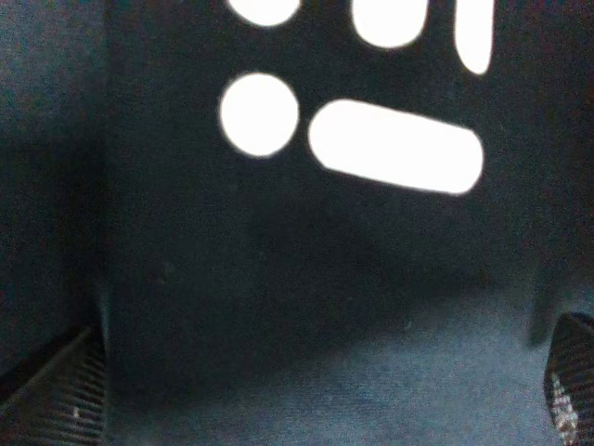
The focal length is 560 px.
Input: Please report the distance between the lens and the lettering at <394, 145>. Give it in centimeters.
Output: 12.0
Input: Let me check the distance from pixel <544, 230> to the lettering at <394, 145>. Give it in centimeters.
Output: 4.3
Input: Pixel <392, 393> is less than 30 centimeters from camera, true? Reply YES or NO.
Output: YES
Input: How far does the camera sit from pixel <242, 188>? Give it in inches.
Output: 4.5
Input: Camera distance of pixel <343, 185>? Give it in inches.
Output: 4.7
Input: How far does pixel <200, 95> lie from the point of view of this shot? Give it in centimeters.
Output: 10.9
